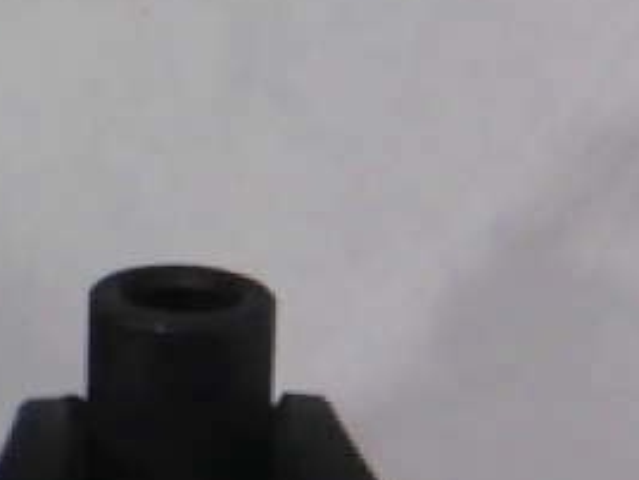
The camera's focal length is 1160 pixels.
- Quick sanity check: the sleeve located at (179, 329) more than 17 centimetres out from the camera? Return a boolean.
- False
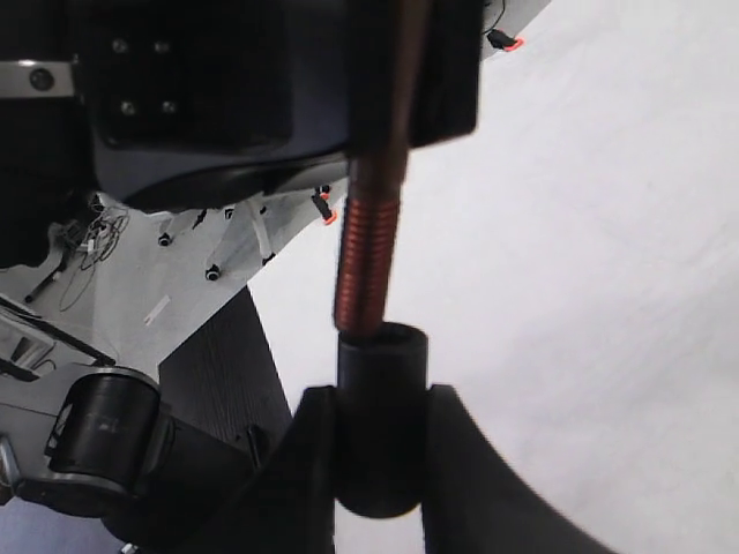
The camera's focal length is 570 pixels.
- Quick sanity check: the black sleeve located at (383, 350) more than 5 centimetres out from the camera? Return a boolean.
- True
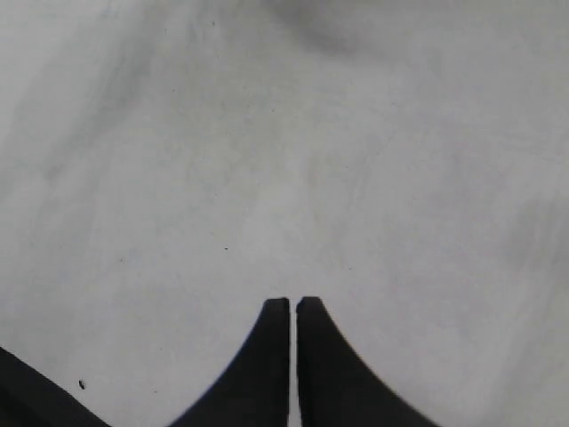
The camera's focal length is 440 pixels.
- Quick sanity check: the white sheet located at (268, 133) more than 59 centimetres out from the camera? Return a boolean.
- False
